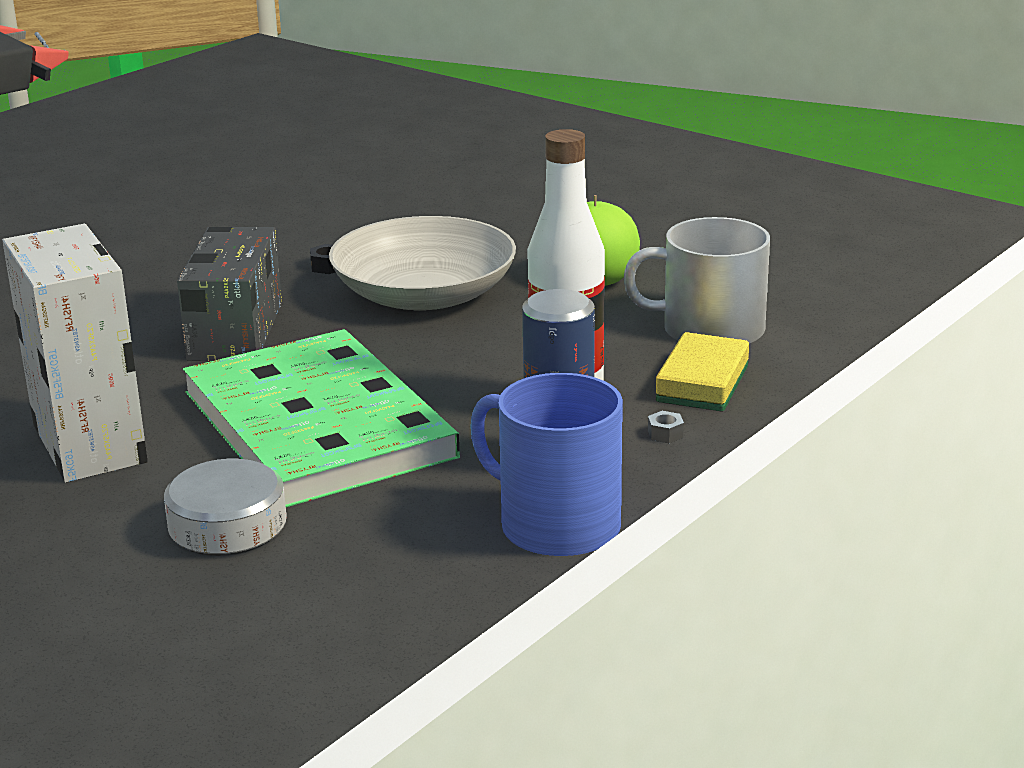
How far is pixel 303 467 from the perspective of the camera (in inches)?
49.56

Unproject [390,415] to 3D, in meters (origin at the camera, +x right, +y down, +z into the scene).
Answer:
(-0.095, 0.025, 1.329)

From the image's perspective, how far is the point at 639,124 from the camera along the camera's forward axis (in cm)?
201.4

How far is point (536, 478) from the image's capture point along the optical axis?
1163 mm

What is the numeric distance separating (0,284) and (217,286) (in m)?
0.308

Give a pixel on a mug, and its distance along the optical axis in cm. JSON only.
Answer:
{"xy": [556, 464], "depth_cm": 115.3}

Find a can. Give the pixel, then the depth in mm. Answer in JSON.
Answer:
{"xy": [225, 507], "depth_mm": 1186}

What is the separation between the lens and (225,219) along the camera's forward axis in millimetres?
1768

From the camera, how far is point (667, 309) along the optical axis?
1495mm

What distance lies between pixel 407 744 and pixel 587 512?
0.567 metres

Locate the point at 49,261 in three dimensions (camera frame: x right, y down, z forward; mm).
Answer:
(-343, -91, 1256)

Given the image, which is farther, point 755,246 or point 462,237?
point 462,237

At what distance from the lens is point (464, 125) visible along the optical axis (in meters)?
2.024

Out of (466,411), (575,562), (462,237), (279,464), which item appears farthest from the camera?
(462,237)

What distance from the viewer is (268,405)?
53.06 inches

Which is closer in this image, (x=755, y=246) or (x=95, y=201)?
(x=755, y=246)

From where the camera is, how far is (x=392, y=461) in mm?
1285

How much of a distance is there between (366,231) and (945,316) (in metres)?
0.804

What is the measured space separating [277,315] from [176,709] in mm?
574
